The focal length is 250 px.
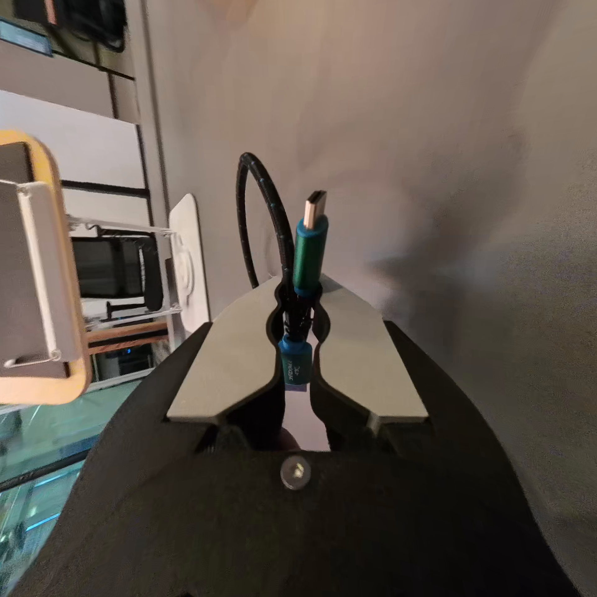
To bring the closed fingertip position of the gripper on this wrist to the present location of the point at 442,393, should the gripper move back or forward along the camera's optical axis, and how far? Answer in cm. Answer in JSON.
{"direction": "back", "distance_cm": 7.5}

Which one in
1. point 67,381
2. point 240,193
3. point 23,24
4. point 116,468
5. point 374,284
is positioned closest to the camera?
point 116,468

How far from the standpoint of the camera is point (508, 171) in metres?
0.09

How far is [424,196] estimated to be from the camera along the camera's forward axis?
11.7 centimetres

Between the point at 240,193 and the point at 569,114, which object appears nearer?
the point at 569,114

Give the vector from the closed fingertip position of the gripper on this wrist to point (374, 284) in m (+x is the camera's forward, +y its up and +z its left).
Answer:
(0.002, -0.002, -0.044)

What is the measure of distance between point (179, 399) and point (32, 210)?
0.36 meters

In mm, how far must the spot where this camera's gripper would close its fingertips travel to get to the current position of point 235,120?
205

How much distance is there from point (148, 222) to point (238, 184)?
4.72 metres

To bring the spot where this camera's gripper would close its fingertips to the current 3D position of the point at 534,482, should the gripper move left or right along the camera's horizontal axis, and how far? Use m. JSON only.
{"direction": "right", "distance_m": 0.092}

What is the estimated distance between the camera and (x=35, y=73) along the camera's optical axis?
3591 millimetres

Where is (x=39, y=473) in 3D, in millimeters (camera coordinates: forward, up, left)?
(1294, -904, 1336)

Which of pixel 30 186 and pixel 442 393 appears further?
pixel 30 186

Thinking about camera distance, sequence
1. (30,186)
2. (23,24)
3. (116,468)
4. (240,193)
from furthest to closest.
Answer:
(23,24), (30,186), (240,193), (116,468)

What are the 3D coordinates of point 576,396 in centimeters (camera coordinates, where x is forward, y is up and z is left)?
(8.6, -3.4, -9.6)

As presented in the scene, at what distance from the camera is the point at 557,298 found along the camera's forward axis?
0.286ft

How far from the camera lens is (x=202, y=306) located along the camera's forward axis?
391 mm

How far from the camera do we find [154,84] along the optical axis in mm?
457

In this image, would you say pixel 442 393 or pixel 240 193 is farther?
pixel 240 193

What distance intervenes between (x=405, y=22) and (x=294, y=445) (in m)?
0.21

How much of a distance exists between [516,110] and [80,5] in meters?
3.19

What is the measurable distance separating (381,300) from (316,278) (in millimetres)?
57

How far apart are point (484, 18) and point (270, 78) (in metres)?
0.15

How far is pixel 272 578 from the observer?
0.04 m

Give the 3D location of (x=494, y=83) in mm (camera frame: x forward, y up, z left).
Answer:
(93, 80, -73)

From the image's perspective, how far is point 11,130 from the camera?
0.29m

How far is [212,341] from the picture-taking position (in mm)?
85
